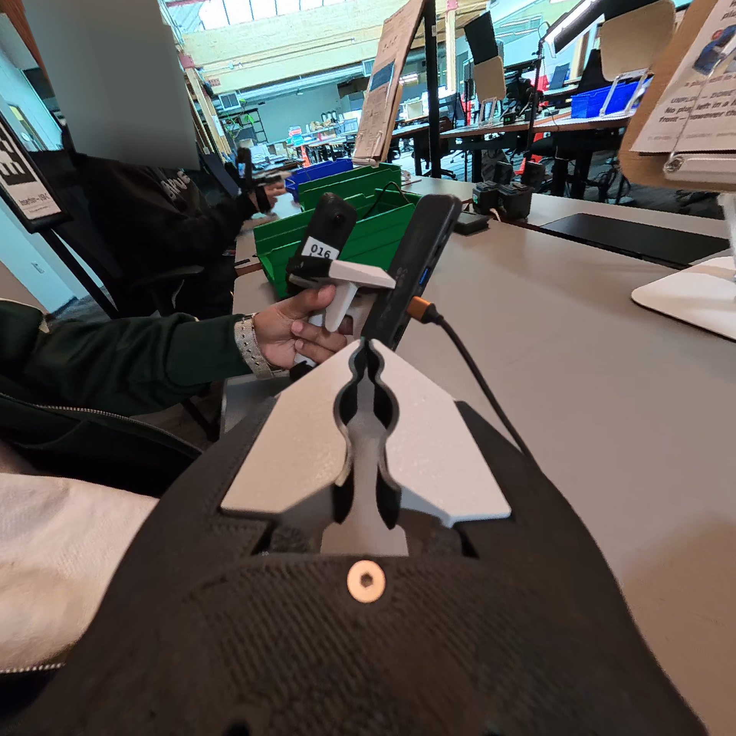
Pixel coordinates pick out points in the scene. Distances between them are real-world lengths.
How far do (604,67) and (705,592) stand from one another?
2314 millimetres

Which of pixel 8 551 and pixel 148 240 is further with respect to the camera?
pixel 148 240

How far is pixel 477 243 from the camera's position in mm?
590

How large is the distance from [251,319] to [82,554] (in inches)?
8.92

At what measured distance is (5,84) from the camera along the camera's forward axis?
3.38 m

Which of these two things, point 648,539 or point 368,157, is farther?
point 368,157

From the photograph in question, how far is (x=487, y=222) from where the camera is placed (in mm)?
668

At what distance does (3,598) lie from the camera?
0.18m

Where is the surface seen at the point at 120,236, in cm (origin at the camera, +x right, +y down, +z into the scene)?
(-74.7, -39.7, 93.1)

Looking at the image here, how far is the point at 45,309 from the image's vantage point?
319.3 cm

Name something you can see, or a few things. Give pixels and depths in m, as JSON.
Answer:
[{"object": "hub", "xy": [418, 258], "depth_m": 0.216}, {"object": "black mat", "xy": [637, 239], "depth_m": 0.476}, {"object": "orange usb plug", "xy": [421, 308], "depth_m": 0.206}]

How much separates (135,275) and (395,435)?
1.23m

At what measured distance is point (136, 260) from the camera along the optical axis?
97.0 centimetres

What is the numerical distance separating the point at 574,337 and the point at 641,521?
0.20m

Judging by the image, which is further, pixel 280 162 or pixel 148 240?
pixel 280 162

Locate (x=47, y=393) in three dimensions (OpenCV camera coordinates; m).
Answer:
(-0.325, 0.026, 0.314)

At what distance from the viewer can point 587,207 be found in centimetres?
62.4

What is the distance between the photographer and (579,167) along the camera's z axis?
202.1 cm
